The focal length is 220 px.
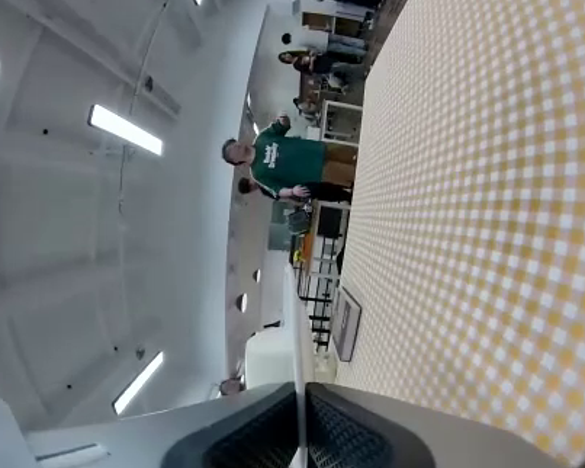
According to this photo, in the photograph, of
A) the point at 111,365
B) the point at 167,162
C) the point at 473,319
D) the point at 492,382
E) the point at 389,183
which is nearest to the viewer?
the point at 492,382

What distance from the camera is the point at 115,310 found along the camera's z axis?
265.5cm

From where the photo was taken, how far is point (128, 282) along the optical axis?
9.805 ft

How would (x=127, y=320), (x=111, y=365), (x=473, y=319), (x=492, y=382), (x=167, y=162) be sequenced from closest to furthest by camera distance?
(x=492, y=382), (x=473, y=319), (x=111, y=365), (x=127, y=320), (x=167, y=162)

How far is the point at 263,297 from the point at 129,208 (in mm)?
3658

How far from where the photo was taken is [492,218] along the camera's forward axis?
0.565 ft

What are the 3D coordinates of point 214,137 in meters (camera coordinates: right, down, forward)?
(-1.354, -1.700, 3.678)

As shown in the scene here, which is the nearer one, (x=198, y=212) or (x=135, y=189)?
(x=135, y=189)

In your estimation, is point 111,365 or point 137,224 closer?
point 111,365

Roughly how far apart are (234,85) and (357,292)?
4.410 metres

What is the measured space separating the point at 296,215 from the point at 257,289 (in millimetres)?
3315

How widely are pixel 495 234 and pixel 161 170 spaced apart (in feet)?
14.334

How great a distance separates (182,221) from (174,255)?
1.967ft

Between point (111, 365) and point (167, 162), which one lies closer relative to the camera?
point (111, 365)

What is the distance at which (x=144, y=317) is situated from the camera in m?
3.254

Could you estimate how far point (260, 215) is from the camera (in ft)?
17.842

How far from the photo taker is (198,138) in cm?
365.9

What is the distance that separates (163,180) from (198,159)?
0.714m

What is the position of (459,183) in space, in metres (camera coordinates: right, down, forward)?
(0.205, -0.070, 0.234)

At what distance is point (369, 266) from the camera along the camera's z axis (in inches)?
20.81

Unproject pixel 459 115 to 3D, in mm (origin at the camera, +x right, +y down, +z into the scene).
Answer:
(216, -167, 238)

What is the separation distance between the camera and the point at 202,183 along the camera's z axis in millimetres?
3678

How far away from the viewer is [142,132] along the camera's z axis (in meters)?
2.214
